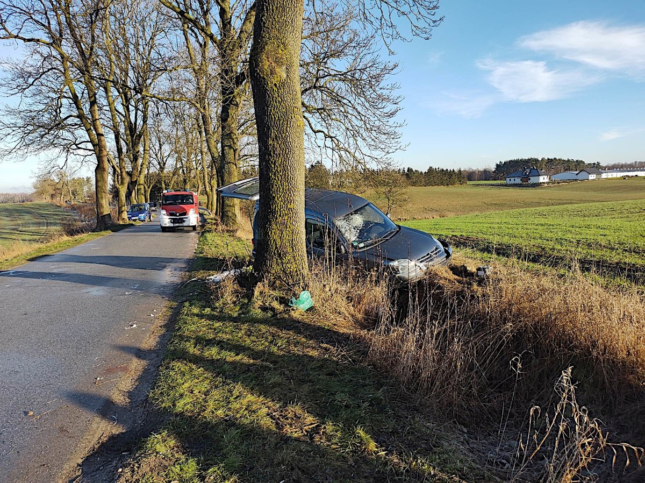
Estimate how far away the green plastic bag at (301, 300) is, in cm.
531.6
